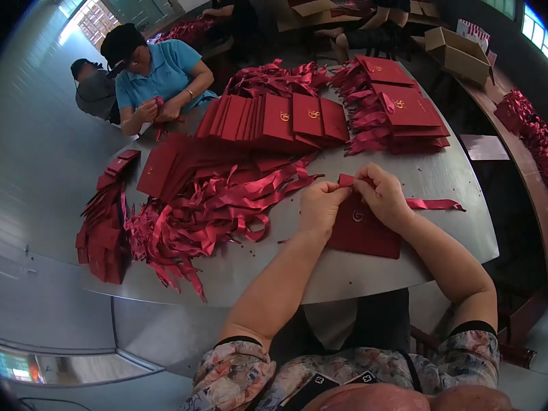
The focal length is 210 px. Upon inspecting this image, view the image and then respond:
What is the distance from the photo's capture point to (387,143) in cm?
41.5

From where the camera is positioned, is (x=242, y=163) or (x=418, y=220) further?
(x=242, y=163)

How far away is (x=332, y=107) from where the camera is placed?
0.485m

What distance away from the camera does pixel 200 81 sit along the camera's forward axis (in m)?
0.760

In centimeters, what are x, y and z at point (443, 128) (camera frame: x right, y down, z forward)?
(39.4, -19.1, 35.3)

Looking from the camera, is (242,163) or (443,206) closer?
(443,206)

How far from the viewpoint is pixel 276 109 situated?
0.458 meters

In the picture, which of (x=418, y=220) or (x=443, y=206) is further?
(x=443, y=206)

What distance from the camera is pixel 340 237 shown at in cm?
38.7

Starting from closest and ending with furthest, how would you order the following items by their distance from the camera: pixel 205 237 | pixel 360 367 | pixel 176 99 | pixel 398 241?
1. pixel 360 367
2. pixel 398 241
3. pixel 205 237
4. pixel 176 99

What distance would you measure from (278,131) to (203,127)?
185 millimetres

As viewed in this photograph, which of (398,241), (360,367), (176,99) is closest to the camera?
(360,367)

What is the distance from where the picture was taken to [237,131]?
445 mm

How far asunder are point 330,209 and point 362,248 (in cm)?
11.1

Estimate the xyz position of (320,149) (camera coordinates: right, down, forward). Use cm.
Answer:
(10.5, -12.9, 46.6)

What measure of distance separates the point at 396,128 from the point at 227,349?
0.525 meters

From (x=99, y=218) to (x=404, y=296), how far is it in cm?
102.7

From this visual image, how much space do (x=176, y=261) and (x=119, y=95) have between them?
34.75 inches

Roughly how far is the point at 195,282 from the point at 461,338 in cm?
52.2

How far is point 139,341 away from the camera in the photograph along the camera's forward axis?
1.274 metres

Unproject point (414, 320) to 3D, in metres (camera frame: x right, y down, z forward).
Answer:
(0.790, 0.640, 0.855)

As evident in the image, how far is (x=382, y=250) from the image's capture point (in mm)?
346

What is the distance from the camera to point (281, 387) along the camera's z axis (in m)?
0.197
